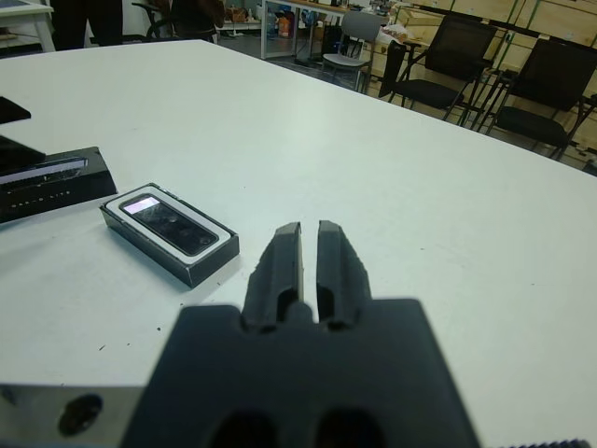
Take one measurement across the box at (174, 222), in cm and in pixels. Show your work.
Actual size ≈ 5.2 cm
Opposite edges: (150, 256), (188, 204)
Size in pixels = √((188 - 150)² + (256 - 204)²) = 64 px
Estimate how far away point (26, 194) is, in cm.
22.4
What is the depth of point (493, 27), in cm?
193.9
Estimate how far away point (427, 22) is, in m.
2.40
